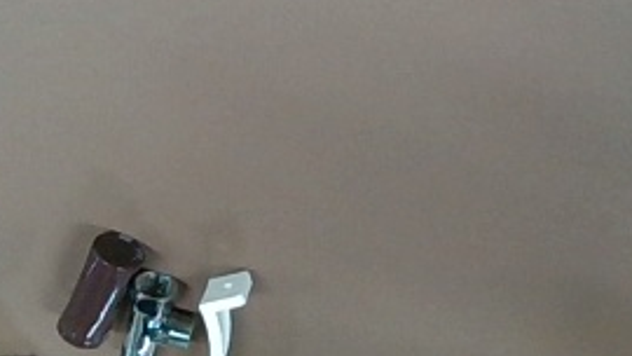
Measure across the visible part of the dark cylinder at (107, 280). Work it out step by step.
Actual size ≈ 6.7 cm
Opposite edges: (79, 346), (128, 235)
Apparent size = sqrt((128 - 79)^2 + (346 - 235)^2) = 121 px
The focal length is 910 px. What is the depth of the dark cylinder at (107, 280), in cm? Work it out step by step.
Depth = focal length * actual size / apparent size = 910 * 6.7 / 121 = 50.4 cm
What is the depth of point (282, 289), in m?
0.520
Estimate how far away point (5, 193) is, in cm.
49.6
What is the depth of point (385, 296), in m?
0.521
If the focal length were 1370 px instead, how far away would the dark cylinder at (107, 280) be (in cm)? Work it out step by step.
Depth = focal length * actual size / apparent size = 1370 * 6.7 / 121 = 75.9 cm
